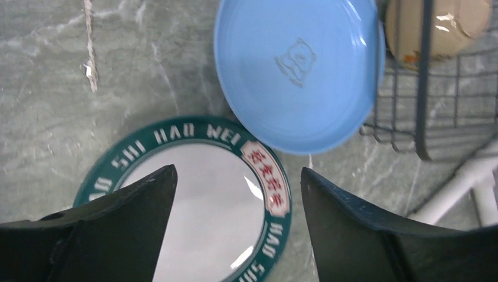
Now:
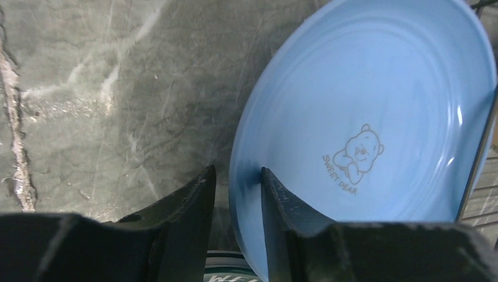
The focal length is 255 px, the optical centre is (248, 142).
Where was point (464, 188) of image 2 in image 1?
[376, 79]
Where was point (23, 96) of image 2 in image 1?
[94, 16]
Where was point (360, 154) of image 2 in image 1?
[300, 59]
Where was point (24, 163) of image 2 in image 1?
[92, 56]
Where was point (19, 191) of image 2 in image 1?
[88, 74]
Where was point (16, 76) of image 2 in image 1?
[91, 4]
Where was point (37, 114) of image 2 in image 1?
[101, 27]
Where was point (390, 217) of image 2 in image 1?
[331, 105]
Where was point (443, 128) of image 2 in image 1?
[353, 40]
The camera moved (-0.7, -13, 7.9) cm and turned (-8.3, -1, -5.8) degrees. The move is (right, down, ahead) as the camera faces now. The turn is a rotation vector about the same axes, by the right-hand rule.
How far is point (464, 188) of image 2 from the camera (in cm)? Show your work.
In image 1: (376, 79)
Lens distortion: small
Corrected for the turn = (376, 79) rotated by (8.3, 1, 5.8) degrees = (395, 52)
Shift in y = 52 - 188 = -136 px
Pixels from centre = 52 - 142 = -90 px
Depth = (focal length * move down - pixels from centre * move ahead) / shift = (255 * (-13) - (-90) * 7.9) / (-136) = (-3315 - (-711)) / (-136) = -2604 / (-136) = 19.1 cm
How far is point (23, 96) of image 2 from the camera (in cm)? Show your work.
In image 1: (94, 16)
Lens distortion: small
Corrected for the turn = (94, 16) rotated by (8.3, 1, 5.8) degrees = (103, -49)
Shift in y = -49 - 96 = -145 px
Pixels from centre = -49 - 142 = -191 px
Depth = (focal length * move down - pixels from centre * move ahead) / shift = (255 * (-13) - (-191) * 7.9) / (-145) = (-3315 - (-1508.9)) / (-145) = -1806.1 / (-145) = 12.5 cm
